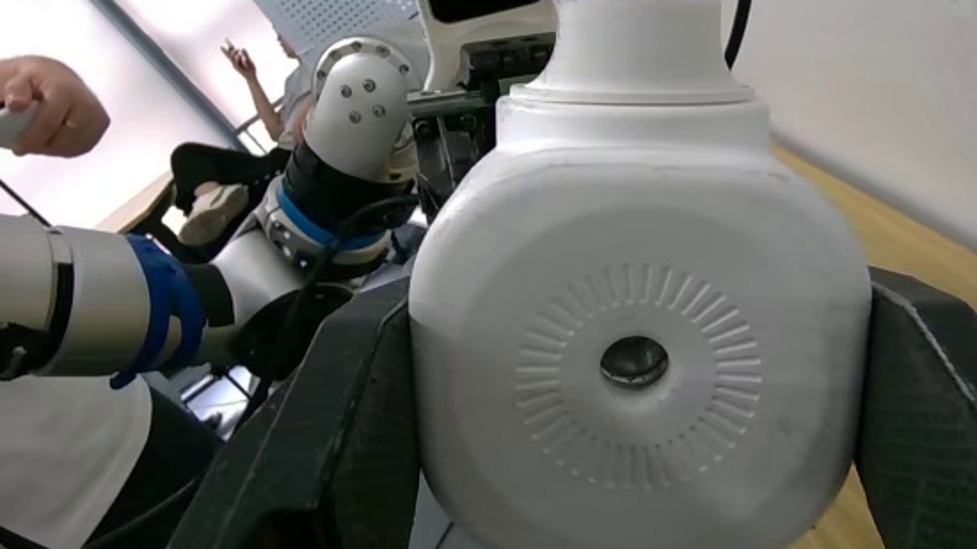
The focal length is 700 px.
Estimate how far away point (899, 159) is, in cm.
46.7
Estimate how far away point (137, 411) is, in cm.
77.5
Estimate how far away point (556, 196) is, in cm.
7.9
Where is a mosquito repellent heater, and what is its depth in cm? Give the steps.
Pixel: (638, 352)
Edge pixels: (413, 284), (867, 284)
Apparent size = 867 − 413 = 454 px
Physical size ≈ 5.5 cm
Distance from the camera = focal length × physical size / apparent size = 700 × 5.5 / 454 = 8.5 cm
